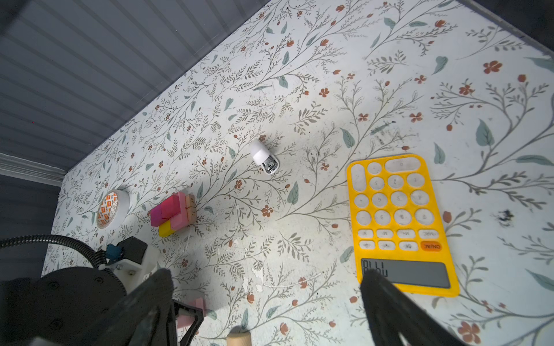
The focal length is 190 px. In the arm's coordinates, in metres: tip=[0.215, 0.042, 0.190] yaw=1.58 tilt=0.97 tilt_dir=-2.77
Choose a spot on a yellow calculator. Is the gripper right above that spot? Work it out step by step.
Yellow calculator: pixel (401, 245)
Where the gripper would land: (331, 266)
Gap right in the image ≈ 0.077 m
Gap up in the image ≈ 0.020 m
Image right, in the arm's axes = (cos(yaw), sin(yaw)) = (cos(1.58), sin(1.58)) = (-0.009, 1.000)
Image up, in the arm's axes = (-sin(yaw), cos(yaw)) = (-1.000, -0.009)
Move = gap right * image right + gap up * image up = 0.077 * (-0.009, 1.000) + 0.020 * (-1.000, -0.009) = (-0.021, 0.077) m
Goal = tip + move = (0.215, 0.042) + (-0.021, 0.077) = (0.194, 0.119) m
Distance to move = sqrt((-0.021)^2 + 0.077^2) = 0.080 m
Lined up (within 0.02 m)? 0.080 >= 0.02, so no
